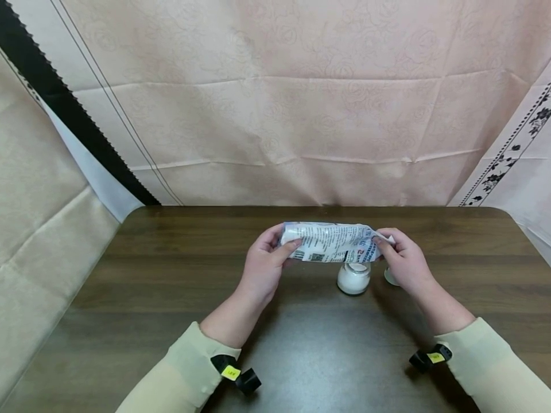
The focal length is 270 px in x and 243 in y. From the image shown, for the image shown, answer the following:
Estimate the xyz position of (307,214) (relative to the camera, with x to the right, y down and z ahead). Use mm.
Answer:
(86, 23, 726)

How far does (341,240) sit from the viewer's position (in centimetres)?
43.3

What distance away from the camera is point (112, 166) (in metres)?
0.633

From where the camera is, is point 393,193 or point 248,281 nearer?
point 248,281

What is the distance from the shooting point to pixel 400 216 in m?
0.690

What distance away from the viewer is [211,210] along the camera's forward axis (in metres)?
0.765

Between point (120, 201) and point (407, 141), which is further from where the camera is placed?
point (120, 201)

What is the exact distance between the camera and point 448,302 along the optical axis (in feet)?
1.240

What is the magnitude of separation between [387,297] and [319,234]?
239 mm

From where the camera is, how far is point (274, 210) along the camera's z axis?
752 mm

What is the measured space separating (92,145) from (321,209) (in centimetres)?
53.5

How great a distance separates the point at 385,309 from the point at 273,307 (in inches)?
8.49

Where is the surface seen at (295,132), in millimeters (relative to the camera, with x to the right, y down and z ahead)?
(44, -176, 580)

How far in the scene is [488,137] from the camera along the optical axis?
0.587 meters

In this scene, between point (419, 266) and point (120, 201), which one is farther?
point (120, 201)

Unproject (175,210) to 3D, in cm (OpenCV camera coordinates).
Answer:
(-27.0, 1.1, 77.0)

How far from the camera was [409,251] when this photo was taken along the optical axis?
42.2 centimetres

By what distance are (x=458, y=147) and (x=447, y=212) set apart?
0.198 meters

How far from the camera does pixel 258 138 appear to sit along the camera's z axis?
563mm

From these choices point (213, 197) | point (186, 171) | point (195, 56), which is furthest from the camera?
point (213, 197)

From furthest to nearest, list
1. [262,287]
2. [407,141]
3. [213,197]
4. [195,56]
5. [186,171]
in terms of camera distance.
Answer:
1. [213,197]
2. [186,171]
3. [407,141]
4. [195,56]
5. [262,287]

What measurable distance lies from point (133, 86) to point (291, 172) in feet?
1.151

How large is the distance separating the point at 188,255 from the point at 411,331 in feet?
1.607
